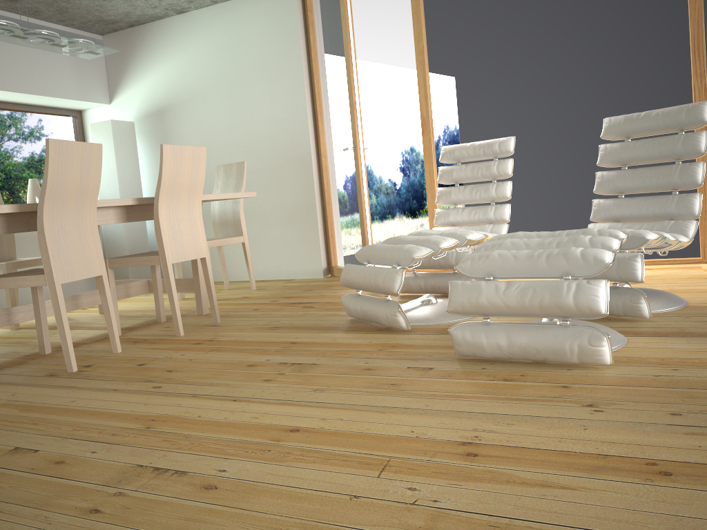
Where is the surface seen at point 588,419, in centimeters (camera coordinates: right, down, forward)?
(63, 46, 163)

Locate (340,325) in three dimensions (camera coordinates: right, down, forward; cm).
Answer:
(-7, 41, 316)

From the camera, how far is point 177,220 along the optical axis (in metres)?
3.36

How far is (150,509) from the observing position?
1350 mm

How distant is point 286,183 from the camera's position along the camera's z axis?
5.25m

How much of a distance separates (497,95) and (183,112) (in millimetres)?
2854

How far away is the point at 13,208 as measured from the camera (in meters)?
2.69

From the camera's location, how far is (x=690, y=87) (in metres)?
4.04

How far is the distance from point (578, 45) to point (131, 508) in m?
4.11

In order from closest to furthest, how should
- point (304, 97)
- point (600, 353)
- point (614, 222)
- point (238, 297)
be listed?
point (600, 353), point (614, 222), point (238, 297), point (304, 97)

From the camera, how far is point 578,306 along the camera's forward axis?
2.01 m

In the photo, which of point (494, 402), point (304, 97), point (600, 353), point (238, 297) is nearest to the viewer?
point (494, 402)

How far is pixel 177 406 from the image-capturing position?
2067 mm

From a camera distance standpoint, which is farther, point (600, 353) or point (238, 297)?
point (238, 297)

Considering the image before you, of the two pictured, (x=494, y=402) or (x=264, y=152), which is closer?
(x=494, y=402)

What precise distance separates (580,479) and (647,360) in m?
0.95

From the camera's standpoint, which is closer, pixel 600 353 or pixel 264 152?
pixel 600 353

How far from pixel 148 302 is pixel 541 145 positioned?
318 cm

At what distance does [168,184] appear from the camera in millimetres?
3251

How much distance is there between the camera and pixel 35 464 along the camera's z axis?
1668mm

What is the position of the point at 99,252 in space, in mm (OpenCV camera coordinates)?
(-1232, 30, 2963)

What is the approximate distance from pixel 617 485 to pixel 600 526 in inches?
6.7

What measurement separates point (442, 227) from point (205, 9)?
2.99 meters
